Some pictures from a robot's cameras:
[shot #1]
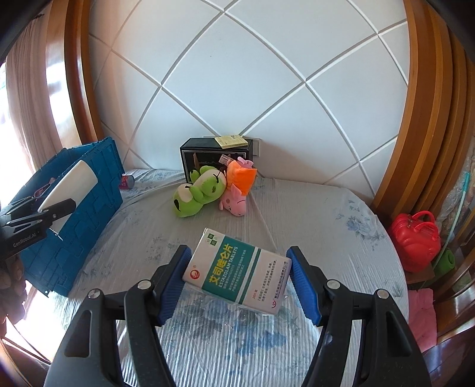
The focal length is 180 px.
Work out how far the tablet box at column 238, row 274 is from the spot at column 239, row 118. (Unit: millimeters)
712 mm
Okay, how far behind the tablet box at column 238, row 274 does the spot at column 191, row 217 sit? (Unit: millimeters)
555 mm
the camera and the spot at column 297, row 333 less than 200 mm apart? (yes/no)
no
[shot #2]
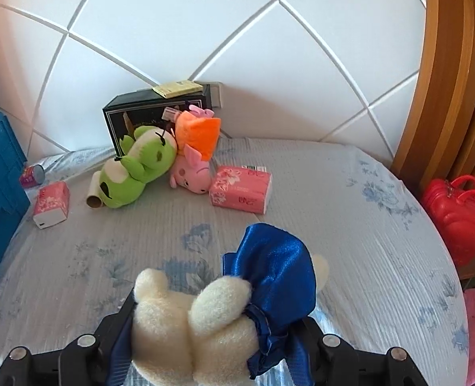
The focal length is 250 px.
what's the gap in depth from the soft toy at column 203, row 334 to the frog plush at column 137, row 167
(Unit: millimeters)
398 mm
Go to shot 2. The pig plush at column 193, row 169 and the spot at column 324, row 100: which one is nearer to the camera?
the pig plush at column 193, row 169
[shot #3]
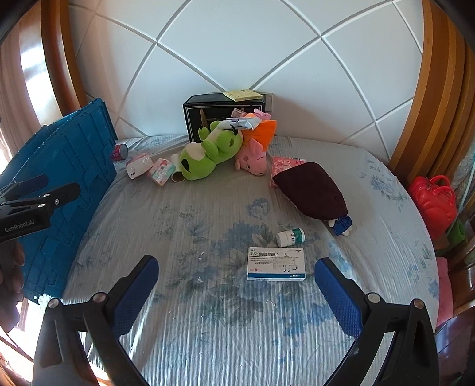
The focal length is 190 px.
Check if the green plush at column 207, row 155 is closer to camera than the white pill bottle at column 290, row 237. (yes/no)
no
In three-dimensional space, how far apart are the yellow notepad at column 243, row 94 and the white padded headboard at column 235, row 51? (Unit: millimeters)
184 mm
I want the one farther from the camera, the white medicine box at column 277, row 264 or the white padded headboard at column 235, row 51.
the white padded headboard
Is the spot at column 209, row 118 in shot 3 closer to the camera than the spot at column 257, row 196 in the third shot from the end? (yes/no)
yes
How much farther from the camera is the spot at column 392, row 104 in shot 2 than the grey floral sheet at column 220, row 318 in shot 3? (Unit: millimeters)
364 mm
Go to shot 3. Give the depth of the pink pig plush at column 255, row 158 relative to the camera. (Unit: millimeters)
552 mm
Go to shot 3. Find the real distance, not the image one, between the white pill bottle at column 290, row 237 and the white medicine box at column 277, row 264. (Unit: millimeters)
68 mm
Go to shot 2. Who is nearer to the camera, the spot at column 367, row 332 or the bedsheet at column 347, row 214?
the spot at column 367, row 332
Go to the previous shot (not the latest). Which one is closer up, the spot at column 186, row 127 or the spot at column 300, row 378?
the spot at column 300, row 378
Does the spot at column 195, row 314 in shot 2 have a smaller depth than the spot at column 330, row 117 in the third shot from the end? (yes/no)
yes
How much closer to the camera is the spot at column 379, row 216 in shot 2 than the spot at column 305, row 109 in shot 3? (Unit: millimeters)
149 mm
